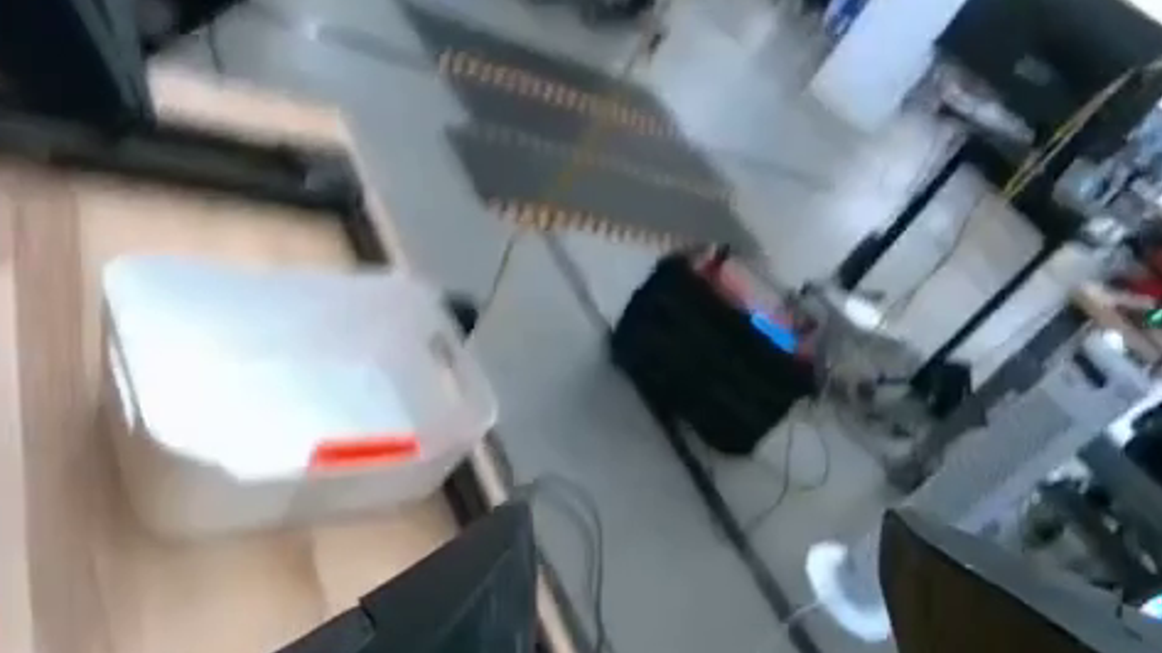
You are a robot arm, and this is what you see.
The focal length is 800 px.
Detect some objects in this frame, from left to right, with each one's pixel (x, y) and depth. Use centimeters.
- white plastic bin: [241, 398], 50.2 cm
- red object: [350, 452], 48.2 cm
- black floor mat: [556, 141], 330.5 cm
- black bag: [696, 357], 240.9 cm
- red object: [718, 271], 246.0 cm

